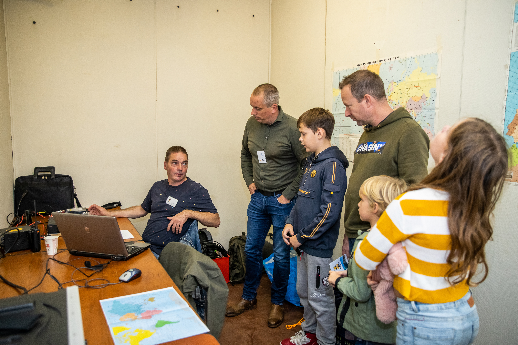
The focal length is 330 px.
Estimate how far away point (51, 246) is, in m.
1.792
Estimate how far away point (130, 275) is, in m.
1.463
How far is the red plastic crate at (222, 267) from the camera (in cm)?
317.4
